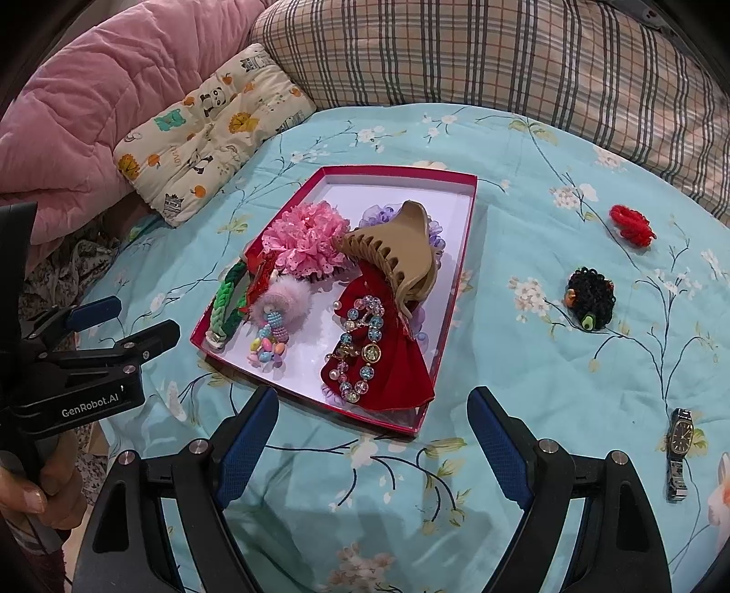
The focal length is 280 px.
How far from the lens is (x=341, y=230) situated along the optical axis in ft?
0.824

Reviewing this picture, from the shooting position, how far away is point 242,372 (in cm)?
20.2

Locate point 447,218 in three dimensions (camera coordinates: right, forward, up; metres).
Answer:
(0.085, 0.291, 0.105)

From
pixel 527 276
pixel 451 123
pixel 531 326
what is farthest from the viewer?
pixel 451 123

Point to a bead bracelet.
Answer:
(360, 347)

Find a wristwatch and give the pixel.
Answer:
[679, 449]

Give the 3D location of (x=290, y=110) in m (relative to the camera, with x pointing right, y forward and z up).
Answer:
(-0.177, 0.491, 0.453)

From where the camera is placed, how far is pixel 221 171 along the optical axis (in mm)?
466

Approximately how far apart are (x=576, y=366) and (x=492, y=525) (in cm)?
13.9

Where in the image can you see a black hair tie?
(591,299)

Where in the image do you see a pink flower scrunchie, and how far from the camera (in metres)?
(305, 239), 0.240 metres

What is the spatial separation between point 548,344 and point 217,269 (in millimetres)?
370

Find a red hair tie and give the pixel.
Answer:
(633, 226)

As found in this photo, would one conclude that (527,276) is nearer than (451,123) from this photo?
Yes

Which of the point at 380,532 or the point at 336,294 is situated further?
the point at 336,294

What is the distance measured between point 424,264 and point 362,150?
33.3cm

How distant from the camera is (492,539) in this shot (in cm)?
12.1

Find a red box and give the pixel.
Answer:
(449,255)

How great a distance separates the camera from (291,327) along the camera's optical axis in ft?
0.801

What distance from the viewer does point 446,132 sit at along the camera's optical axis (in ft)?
1.181

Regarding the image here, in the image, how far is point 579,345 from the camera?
0.190m

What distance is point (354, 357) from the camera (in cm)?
19.5

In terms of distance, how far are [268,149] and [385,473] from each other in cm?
57.3
